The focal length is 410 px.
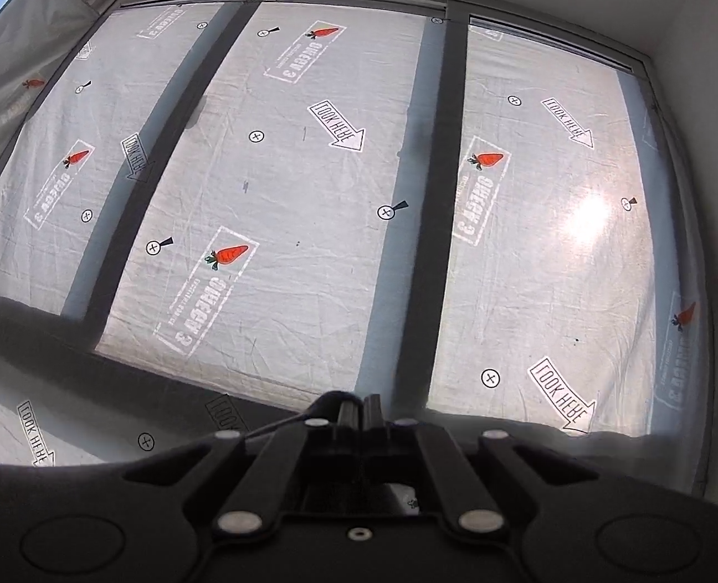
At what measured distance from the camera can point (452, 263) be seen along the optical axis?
2.123 ft

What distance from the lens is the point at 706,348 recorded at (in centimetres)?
56.6

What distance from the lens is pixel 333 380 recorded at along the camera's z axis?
0.588 meters

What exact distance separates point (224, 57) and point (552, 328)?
884 millimetres

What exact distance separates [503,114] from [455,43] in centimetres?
24.1

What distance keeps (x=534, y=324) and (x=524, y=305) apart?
0.112 ft

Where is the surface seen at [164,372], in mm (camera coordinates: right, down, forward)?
(-301, 123, 583)

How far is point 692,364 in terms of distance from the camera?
572 mm

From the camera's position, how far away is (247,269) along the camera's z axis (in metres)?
0.656

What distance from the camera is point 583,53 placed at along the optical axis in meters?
0.846

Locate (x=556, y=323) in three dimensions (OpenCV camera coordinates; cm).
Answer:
(32.0, 5.0, 61.6)

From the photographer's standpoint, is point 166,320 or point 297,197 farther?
point 297,197

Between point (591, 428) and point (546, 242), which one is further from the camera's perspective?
point (546, 242)

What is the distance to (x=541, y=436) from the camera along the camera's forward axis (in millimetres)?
551

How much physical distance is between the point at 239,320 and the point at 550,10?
1.128 metres

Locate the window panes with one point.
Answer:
(300, 228)

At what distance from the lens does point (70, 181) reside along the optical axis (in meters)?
0.703

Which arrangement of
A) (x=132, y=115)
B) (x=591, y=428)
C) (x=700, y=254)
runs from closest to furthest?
1. (x=591, y=428)
2. (x=700, y=254)
3. (x=132, y=115)
